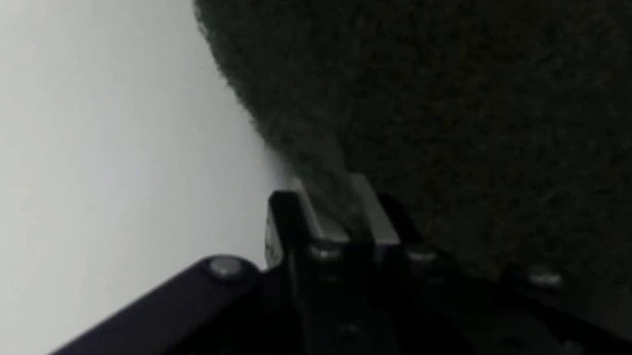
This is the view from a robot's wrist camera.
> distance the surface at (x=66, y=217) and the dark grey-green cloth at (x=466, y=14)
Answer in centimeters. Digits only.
10.6
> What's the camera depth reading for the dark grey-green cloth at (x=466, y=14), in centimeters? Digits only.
16.4
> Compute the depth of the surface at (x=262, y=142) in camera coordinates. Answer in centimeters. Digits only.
17.3
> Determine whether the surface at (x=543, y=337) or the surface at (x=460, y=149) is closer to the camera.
surface at (x=543, y=337)
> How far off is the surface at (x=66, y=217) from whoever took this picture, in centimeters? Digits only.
16.9
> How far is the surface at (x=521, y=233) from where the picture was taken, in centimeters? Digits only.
17.6
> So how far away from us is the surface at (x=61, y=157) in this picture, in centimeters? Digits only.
16.4
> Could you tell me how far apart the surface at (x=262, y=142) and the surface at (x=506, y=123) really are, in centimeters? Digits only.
5.6
